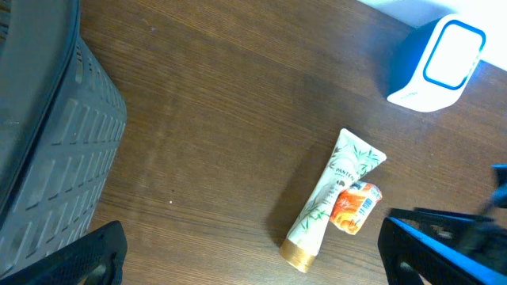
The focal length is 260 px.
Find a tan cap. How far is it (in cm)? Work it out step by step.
Pixel: (295, 254)
Edge pixels: (280, 246), (309, 265)
Size in the image = √((309 - 280)² + (265 - 246)²) = 35 px
True size ≈ 4.7 cm
Distance from the camera = focal length · true size / size in the image = 260 · 4.7 / 35 = 34.9 cm
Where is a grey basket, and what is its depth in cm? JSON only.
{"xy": [59, 180], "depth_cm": 16.3}
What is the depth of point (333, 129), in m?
0.412
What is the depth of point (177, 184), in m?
0.363
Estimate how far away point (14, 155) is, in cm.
8.6
